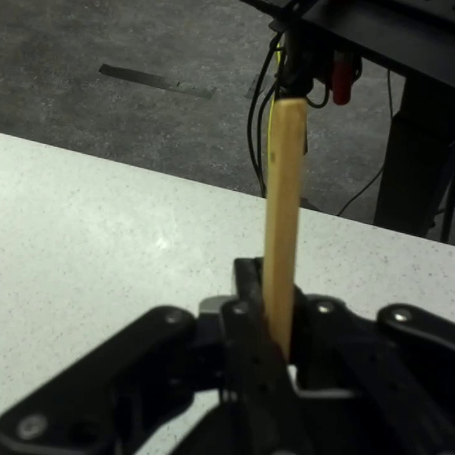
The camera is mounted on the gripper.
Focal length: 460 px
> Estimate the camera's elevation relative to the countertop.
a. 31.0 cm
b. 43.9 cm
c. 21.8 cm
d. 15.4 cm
a
